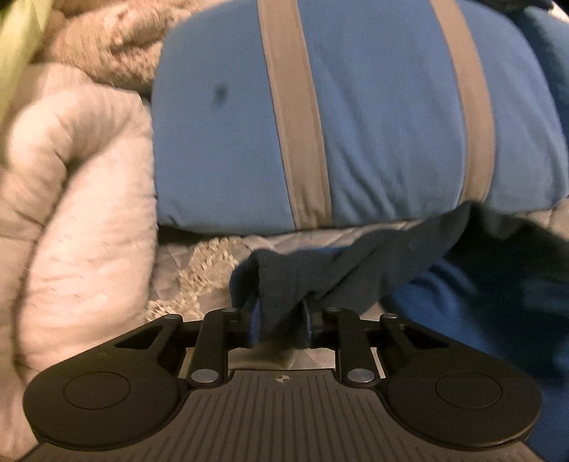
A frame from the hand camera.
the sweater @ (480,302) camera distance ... 6.4 inches
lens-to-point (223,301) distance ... 9.5 inches
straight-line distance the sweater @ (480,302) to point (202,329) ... 7.9 inches
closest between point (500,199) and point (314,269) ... point (314,269)
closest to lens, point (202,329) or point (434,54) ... point (202,329)
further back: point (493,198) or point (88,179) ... point (493,198)
